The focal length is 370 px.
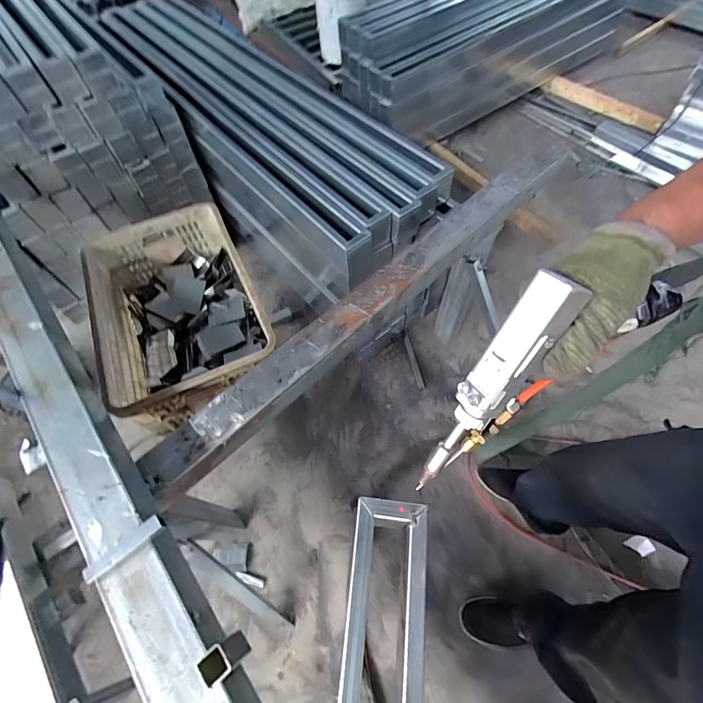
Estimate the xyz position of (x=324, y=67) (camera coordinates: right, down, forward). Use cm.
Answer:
(-15.3, -158.6, 208.4)

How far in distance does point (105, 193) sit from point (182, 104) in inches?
15.07

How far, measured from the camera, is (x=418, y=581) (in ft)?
1.28

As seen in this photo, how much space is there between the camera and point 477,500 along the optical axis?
3.981ft

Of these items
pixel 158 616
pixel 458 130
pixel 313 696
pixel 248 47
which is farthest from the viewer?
pixel 458 130

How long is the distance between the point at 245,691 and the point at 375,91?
2.00 meters

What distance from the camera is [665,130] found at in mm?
1811

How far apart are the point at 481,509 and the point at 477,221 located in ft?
2.91

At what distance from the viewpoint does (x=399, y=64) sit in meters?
1.62

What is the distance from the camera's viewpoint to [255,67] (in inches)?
50.70

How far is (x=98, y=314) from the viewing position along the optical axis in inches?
32.96

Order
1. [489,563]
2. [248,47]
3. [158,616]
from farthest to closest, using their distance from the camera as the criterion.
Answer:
[248,47] > [489,563] > [158,616]

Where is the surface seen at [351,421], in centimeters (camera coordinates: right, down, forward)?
(-0.1, 25.0, 134.0)

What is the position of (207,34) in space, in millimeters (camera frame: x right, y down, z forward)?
(-520, -1142, 1343)

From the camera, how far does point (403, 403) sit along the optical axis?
53.54 inches

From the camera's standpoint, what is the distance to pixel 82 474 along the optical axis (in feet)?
1.81

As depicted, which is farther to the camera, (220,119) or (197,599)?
(220,119)

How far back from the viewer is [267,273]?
67.35 inches

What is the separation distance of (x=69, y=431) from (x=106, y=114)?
3.200 feet

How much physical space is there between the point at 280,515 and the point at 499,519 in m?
0.69

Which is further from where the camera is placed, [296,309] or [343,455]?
[296,309]

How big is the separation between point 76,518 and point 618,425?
153.8 centimetres
